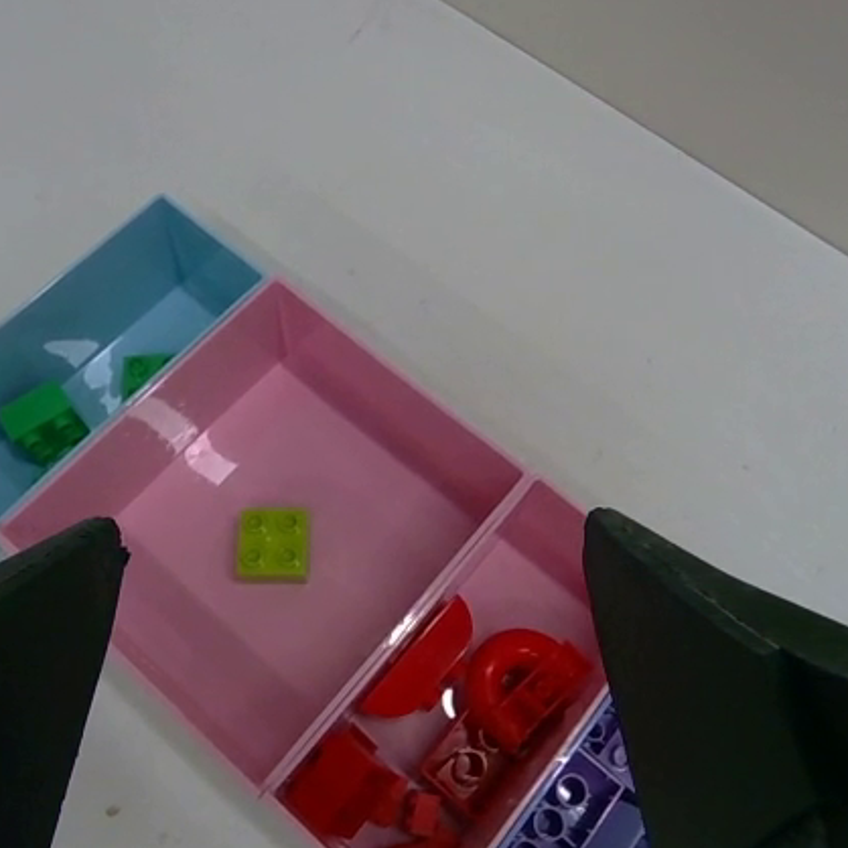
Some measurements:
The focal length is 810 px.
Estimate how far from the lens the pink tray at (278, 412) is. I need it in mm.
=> 418 millimetres.
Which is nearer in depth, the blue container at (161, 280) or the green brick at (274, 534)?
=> The green brick.
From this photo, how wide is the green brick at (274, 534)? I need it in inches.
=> 1.3 inches.
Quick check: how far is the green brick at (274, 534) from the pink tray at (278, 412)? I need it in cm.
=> 7.3 centimetres.
